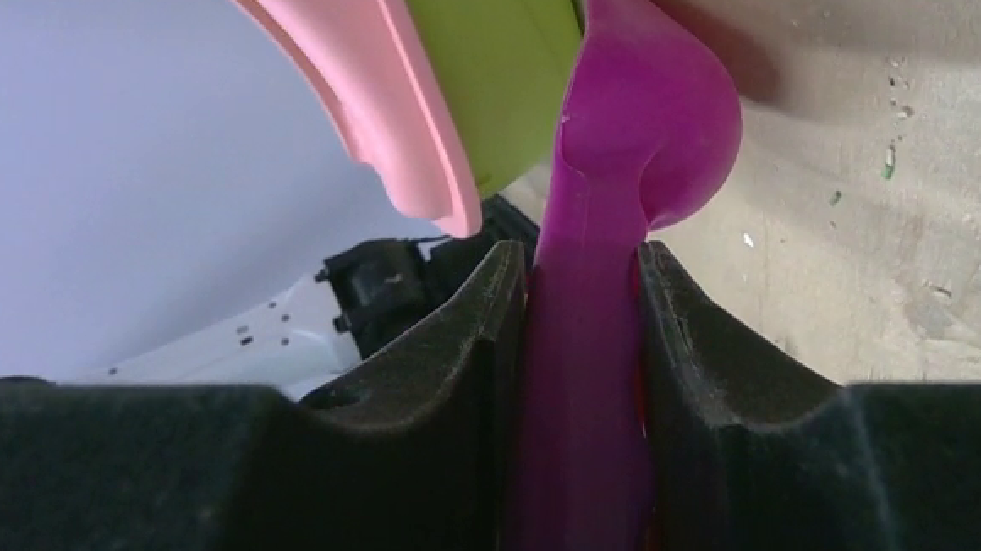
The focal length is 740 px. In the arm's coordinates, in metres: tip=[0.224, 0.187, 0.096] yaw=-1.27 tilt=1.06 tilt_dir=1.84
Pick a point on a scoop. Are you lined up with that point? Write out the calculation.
Scoop: pixel (648, 130)
Going straight down, the gripper lands at: (899, 104)
Offset right in the picture ~ -0.022 m
Offset up in the picture ~ 0.000 m
Picture right, in the arm's axes = (cos(yaw), sin(yaw)) = (cos(-1.27), sin(-1.27)) = (0.296, -0.955)
Picture up, in the arm's axes = (-sin(yaw), cos(yaw)) = (0.955, 0.296)
Move = offset right * picture right + offset up * picture up = -0.022 * (0.296, -0.955) + 0.000 * (0.955, 0.296) = (-0.007, 0.021) m
Goal = tip + move = (0.224, 0.187) + (-0.007, 0.021) = (0.217, 0.208) m
Distance to move = sqrt((-0.007)**2 + 0.021**2) = 0.022 m
Lined up (within 0.02 m)? 0.022 >= 0.02, so no
